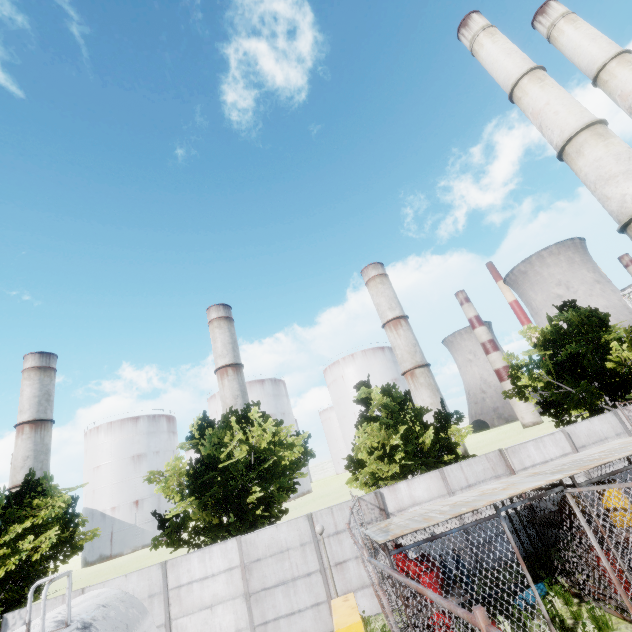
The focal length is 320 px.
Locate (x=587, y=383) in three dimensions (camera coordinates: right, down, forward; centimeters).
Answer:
(1466, 368, 1731)

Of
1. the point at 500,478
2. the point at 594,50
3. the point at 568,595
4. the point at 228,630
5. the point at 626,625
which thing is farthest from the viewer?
the point at 594,50

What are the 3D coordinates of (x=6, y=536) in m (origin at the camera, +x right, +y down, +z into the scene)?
(-12.76, 9.11, 13.10)

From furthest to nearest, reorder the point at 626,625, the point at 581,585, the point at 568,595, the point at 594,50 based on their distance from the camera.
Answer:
the point at 594,50 → the point at 581,585 → the point at 568,595 → the point at 626,625

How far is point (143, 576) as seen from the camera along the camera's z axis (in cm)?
1206

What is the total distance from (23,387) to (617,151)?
8908 centimetres

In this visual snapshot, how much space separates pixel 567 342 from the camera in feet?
65.6

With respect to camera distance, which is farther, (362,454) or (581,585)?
(362,454)

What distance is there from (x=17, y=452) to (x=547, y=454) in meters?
78.9

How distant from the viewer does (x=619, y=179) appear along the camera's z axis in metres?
17.7

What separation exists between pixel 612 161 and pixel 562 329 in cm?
973

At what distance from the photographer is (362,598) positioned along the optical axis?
1176 centimetres

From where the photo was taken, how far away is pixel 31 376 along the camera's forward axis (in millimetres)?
62969

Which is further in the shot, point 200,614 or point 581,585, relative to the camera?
point 200,614

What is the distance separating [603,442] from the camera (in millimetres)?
14110

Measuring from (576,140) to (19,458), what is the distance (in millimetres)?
85538

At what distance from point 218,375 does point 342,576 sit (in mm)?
54575

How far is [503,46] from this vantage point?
2325 cm

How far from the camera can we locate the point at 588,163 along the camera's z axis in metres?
18.9

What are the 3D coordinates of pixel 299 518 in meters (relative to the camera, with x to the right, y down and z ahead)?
(-0.66, 8.11, 12.74)

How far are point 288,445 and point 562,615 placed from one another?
12.4 m

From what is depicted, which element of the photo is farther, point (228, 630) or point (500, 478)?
point (500, 478)

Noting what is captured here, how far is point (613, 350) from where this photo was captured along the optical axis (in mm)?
16591
